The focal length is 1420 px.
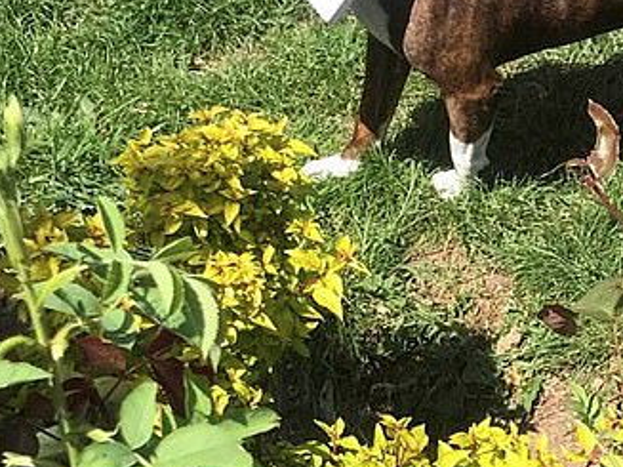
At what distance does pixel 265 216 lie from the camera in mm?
2652

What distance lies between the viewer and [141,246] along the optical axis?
2.46 meters

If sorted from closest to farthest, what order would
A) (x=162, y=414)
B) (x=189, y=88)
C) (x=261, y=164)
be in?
(x=162, y=414) < (x=261, y=164) < (x=189, y=88)

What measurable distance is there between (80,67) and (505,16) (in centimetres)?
145

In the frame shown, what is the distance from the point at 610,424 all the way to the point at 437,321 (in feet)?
4.15

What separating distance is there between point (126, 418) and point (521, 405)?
6.92ft

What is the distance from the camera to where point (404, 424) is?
2.36m

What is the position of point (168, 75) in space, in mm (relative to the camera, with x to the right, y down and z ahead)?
(-434, -482, 4406)

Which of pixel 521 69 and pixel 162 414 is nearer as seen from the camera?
pixel 162 414

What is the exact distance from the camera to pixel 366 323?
11.4 ft

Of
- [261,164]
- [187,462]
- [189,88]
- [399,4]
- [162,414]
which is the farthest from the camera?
[189,88]

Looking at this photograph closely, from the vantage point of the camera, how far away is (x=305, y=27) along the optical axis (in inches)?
181

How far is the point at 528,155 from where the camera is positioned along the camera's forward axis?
411 centimetres

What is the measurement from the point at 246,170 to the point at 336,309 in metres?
0.30

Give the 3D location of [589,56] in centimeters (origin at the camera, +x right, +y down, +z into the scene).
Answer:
(87, -56, 444)

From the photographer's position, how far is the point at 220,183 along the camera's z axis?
255cm

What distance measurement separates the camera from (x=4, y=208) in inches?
50.4

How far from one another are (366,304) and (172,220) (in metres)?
1.18

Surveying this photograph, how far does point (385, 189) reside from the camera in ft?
12.9

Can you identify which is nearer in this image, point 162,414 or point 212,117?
point 162,414

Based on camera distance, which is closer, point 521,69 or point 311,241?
point 311,241

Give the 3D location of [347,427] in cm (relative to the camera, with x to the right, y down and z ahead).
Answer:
(8, 44, 322)

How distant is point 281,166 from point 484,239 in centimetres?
126
